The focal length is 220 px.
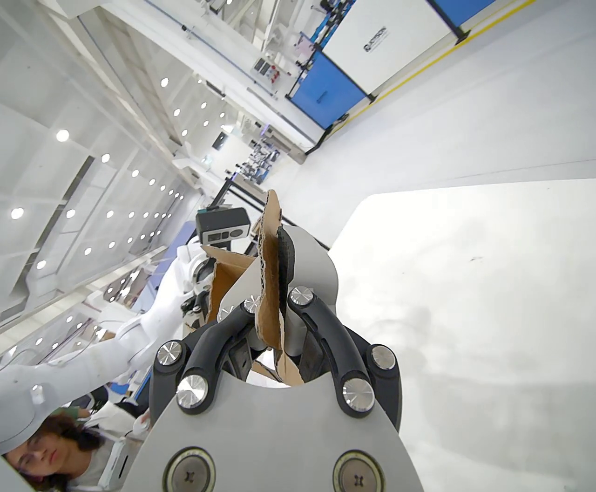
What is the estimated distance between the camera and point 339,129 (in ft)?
13.013

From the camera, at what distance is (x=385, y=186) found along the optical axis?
1867 mm

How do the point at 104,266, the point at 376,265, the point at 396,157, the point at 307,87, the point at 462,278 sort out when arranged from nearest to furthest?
the point at 462,278 < the point at 376,265 < the point at 396,157 < the point at 307,87 < the point at 104,266

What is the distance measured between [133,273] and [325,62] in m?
5.866

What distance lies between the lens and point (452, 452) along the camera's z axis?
0.706 ft

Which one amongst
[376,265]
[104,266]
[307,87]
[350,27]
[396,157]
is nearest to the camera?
[376,265]

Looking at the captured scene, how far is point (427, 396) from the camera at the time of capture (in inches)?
10.57

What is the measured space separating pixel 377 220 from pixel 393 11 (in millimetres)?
3043

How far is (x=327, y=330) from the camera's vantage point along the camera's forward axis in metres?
0.075

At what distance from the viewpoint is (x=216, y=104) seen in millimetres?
5223

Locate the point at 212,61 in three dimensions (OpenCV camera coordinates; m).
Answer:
(-0.918, -2.502, 3.001)

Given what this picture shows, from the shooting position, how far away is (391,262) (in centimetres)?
44.8

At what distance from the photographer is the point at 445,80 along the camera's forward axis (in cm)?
185.1

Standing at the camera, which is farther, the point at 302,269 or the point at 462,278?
the point at 462,278

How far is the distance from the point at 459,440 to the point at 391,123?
2.854 metres

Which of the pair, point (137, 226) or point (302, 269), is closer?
point (302, 269)

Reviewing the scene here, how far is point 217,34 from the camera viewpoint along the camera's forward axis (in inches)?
118.09

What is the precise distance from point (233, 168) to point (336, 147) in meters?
2.761

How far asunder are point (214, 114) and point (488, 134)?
216.29 inches

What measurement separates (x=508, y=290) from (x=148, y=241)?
6576 mm

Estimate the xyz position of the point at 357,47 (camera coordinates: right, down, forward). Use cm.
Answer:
(101.8, -251.8, 270.8)

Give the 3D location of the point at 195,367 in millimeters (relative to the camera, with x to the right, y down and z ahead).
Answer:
(-24, 37, 65)

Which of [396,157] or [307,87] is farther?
[307,87]
